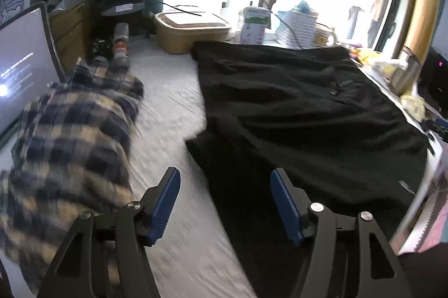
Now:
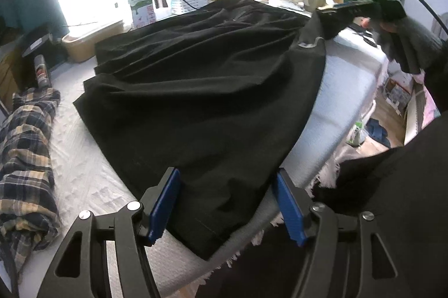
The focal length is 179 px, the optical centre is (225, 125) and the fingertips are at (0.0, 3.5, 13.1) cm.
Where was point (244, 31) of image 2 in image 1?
[361, 120]
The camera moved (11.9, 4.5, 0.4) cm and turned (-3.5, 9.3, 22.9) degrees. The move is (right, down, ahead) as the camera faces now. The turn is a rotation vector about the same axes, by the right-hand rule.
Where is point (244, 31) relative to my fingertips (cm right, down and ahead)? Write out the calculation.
Same point in image 1: (361, 120)
Lens distortion: too large to triangulate
Estimated depth ≈ 23.7 cm
Right of the camera ≈ 2.8 cm
Down from the camera ≈ -13.9 cm
Offset = (right, down, depth) − fingertips = (2.8, -13.9, 23.7) − (0.0, 3.5, 13.1) = (2.8, -17.4, 10.6) cm
Between the fingers? no
